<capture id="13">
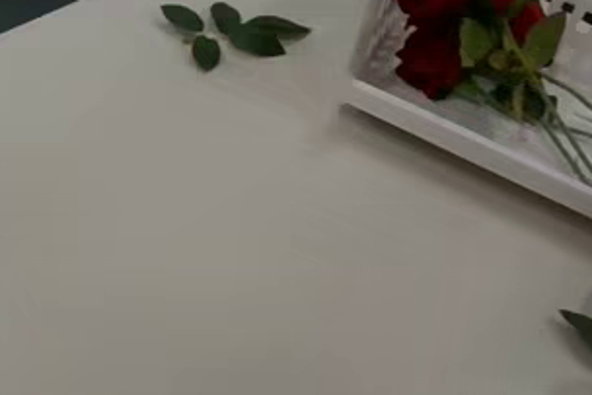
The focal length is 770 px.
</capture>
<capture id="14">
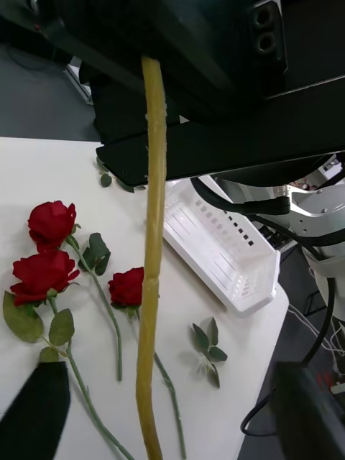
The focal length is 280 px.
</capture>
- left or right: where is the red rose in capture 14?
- Left.
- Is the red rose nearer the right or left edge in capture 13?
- Right.
